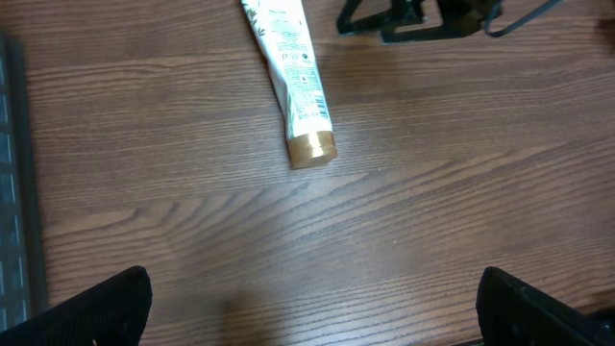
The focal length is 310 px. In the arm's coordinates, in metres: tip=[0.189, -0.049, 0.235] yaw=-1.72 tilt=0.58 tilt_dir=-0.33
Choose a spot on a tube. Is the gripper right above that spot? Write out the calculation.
Tube: pixel (276, 15)
Spot straight below the gripper: (280, 230)
Gap right in the image ≈ -0.012 m
Gap up in the image ≈ 0.228 m
Image right, in the arm's axes = (cos(yaw), sin(yaw)) = (cos(-1.72), sin(-1.72)) = (-0.149, -0.989)
Image up, in the arm's axes = (-sin(yaw), cos(yaw)) = (0.989, -0.149)
Move = gap right · image right + gap up · image up = -0.012 · (-0.149, -0.989) + 0.228 · (0.989, -0.149) = (0.227, -0.022) m
Target = tip + move = (0.189, -0.049) + (0.227, -0.022) = (0.416, -0.071) m
Length of the move = √(0.227² + (-0.022)²) = 0.228 m
Lined up (within 0.02 m)? 0.228 ≥ 0.02, so no
